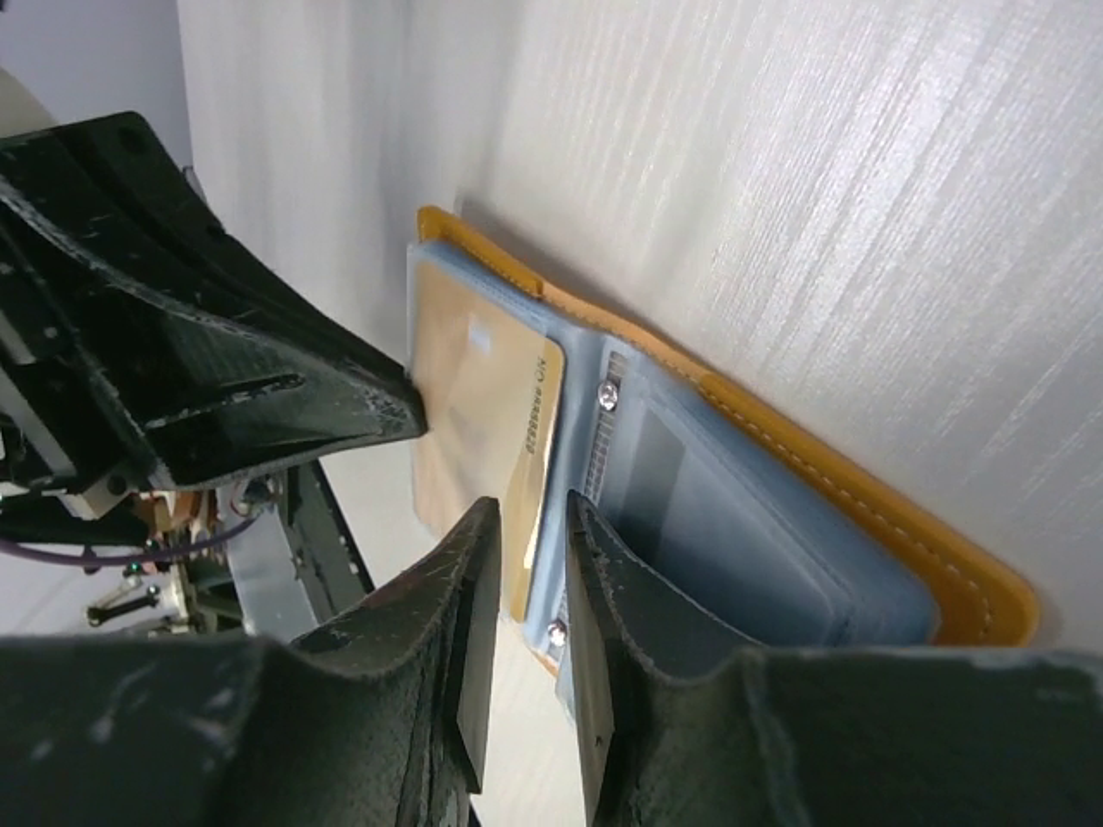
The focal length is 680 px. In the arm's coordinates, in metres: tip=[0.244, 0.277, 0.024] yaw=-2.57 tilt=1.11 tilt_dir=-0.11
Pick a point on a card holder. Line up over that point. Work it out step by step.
Card holder: pixel (845, 560)
Going straight down, the gripper lands at: (544, 508)
Offset right in the picture ~ 0.071 m
Offset up in the picture ~ 0.018 m, ignoring height (the point only appears below the landing spot because of the viewpoint)
Picture right, in the arm's axes = (cos(yaw), sin(yaw)) = (cos(-2.57), sin(-2.57)) = (-0.841, -0.541)
Picture up, in the arm's axes = (-sin(yaw), cos(yaw)) = (0.541, -0.841)
Move = offset right * picture right + offset up * picture up = 0.071 * (-0.841, -0.541) + 0.018 * (0.541, -0.841) = (-0.050, -0.054) m
New position = tip + move = (0.244, 0.277) + (-0.050, -0.054) = (0.194, 0.223) m
Length of the move = sqrt((-0.050)**2 + (-0.054)**2) = 0.074 m
Lined up already (within 0.02 m)? 0.074 >= 0.02, so no
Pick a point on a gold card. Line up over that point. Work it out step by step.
Gold card: pixel (488, 374)
Going straight down, the gripper lands at: (544, 508)
Offset right in the picture ~ -0.022 m
Offset up in the picture ~ 0.027 m
Picture right, in the arm's axes = (cos(yaw), sin(yaw)) = (cos(-2.57), sin(-2.57)) = (-0.841, -0.541)
Picture up, in the arm's axes = (-sin(yaw), cos(yaw)) = (0.541, -0.841)
Move = offset right * picture right + offset up * picture up = -0.022 * (-0.841, -0.541) + 0.027 * (0.541, -0.841) = (0.033, -0.011) m
New position = tip + move = (0.244, 0.277) + (0.033, -0.011) = (0.277, 0.266) m
Length of the move = sqrt(0.033**2 + (-0.011)**2) = 0.035 m
Lined up already (within 0.02 m)? 0.035 >= 0.02, so no
